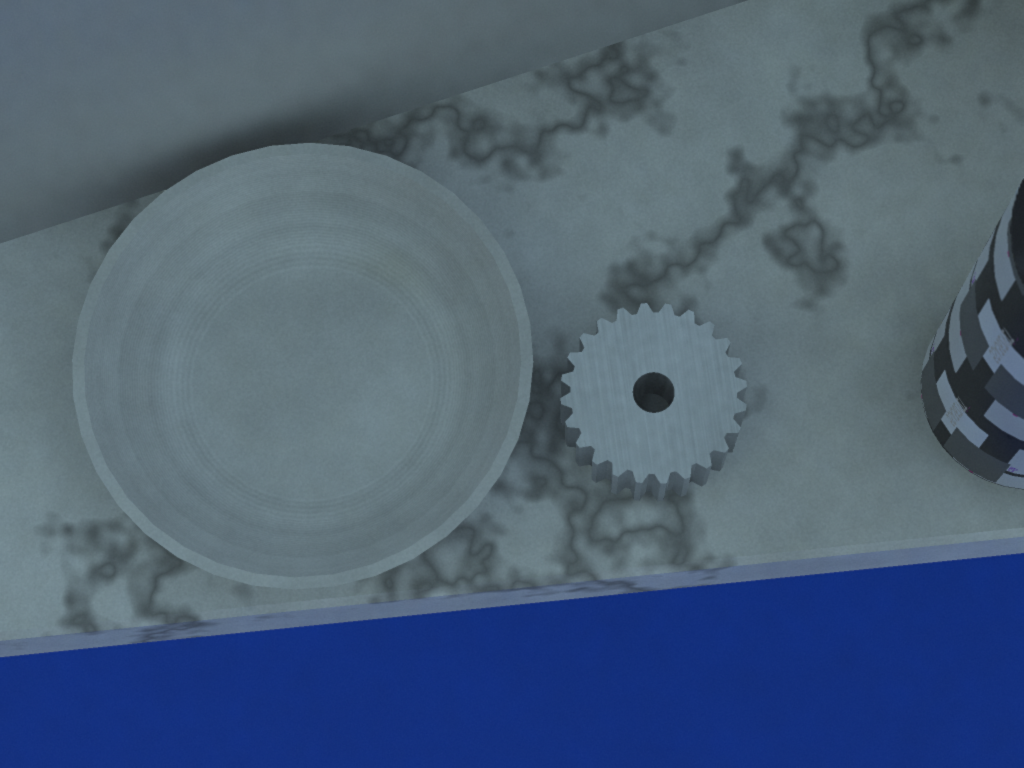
Ranking pixel (x=952, y=670) and the bowl seen at (x=302, y=366) by distance from the camera, which comes out farther?
=> When pixel (x=952, y=670) and the bowl seen at (x=302, y=366) are compared by camera distance, the farther is pixel (x=952, y=670).
please estimate depth for pixel (x=766, y=611)
=> The camera sees pixel (x=766, y=611) at a depth of 146.1 cm.
Along the viewing direction, how far away is pixel (x=584, y=166)?
=> The estimated depth of pixel (x=584, y=166) from the camera is 61.8 cm.
